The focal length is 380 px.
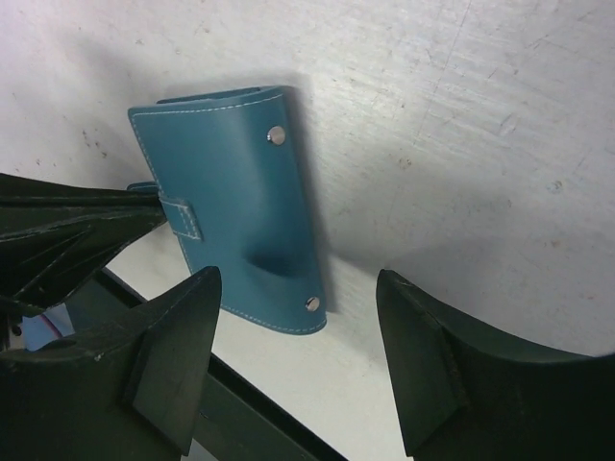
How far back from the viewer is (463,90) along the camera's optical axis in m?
0.105

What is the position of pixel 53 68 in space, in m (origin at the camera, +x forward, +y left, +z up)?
(0.215, 0.145, 0.092)

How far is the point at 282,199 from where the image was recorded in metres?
0.141

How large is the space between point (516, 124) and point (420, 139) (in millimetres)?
27

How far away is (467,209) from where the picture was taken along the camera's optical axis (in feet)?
0.392

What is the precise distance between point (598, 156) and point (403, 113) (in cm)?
5.2

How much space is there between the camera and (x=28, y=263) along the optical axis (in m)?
0.179

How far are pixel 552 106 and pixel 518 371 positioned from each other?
7.3 centimetres

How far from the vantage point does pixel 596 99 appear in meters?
0.090

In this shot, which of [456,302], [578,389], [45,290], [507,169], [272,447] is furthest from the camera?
[272,447]

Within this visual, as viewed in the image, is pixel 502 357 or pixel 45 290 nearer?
pixel 502 357

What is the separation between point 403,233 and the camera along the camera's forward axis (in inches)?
5.39

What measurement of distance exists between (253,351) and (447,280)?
0.142m

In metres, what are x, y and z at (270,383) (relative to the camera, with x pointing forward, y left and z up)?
(0.241, 0.022, -0.099)

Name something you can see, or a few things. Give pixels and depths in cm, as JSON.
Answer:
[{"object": "black rail", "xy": [259, 423], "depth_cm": 27.6}, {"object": "card holder", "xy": [231, 202], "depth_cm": 14.8}]

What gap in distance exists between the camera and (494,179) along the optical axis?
0.111 metres

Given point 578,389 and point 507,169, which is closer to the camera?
point 578,389

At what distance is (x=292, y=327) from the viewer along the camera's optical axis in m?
0.167
